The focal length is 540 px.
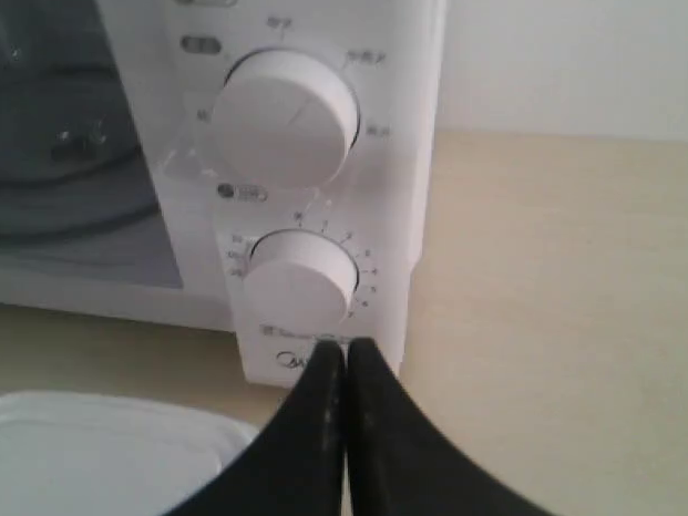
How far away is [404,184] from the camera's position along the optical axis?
7.61 inches

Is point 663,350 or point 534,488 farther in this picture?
point 663,350

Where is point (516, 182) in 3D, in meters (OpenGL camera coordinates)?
(0.152, 0.067, -0.479)

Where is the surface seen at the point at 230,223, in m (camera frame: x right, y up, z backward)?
(-0.045, 0.014, -0.217)

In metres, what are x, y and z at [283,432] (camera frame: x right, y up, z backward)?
(-0.009, -0.025, -0.081)

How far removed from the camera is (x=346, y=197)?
19.7 cm

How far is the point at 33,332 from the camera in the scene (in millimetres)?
356

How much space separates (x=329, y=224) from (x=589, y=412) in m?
0.197

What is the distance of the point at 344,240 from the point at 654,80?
16.06 inches

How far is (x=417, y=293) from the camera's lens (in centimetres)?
37.7

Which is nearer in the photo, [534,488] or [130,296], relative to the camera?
[534,488]

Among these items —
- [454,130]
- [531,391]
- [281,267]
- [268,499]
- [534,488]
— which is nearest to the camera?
[268,499]

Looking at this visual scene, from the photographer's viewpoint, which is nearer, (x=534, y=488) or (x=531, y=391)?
(x=534, y=488)

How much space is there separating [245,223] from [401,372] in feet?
0.517

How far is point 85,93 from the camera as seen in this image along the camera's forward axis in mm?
494

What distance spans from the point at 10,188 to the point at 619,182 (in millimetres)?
481

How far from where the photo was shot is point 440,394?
1.037ft

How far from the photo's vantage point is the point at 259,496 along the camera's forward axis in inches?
2.55

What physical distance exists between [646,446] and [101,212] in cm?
34.5

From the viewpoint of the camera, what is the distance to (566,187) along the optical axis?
0.470 m

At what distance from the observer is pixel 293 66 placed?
0.157m

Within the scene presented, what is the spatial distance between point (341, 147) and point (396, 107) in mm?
22

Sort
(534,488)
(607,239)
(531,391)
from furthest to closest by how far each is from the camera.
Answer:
(607,239) > (531,391) > (534,488)
